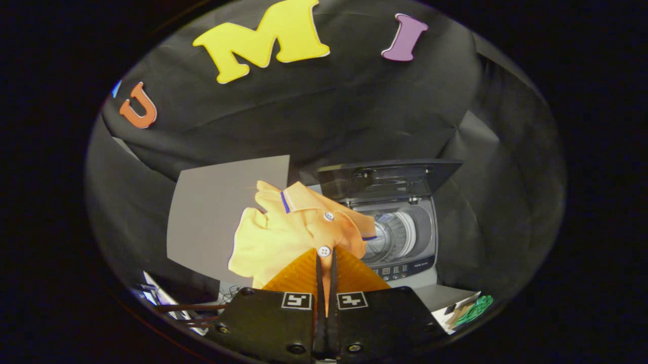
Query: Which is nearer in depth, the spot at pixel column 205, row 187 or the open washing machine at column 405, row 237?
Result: spot at pixel column 205, row 187
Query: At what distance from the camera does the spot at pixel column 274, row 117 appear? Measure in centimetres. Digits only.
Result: 56
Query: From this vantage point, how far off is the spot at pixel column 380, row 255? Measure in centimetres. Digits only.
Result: 46
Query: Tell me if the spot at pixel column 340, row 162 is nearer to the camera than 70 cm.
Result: nope
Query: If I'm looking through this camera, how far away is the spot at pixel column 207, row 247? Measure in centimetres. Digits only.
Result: 23
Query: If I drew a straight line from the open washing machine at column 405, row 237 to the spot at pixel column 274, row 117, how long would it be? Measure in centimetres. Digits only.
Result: 69
